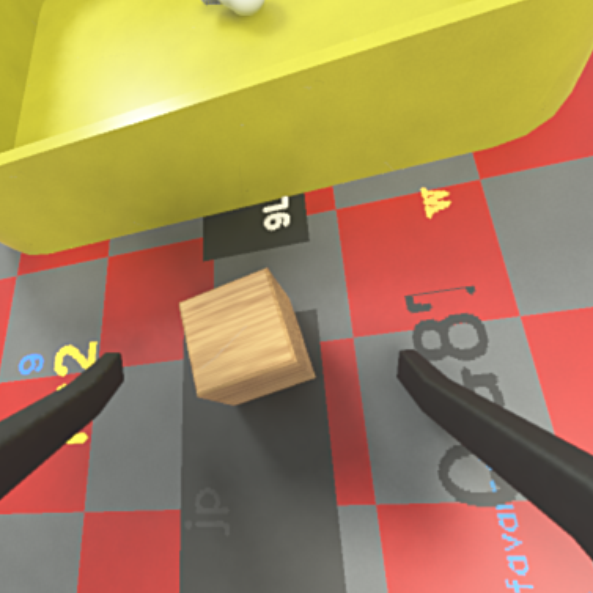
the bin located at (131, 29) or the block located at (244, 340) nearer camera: The block.
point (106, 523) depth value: 14.5 centimetres.
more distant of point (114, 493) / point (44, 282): Point (44, 282).
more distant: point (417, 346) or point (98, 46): Point (98, 46).
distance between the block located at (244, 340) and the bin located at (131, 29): 23.0 centimetres.
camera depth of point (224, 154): 14.8 centimetres.
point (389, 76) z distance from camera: 12.5 centimetres.
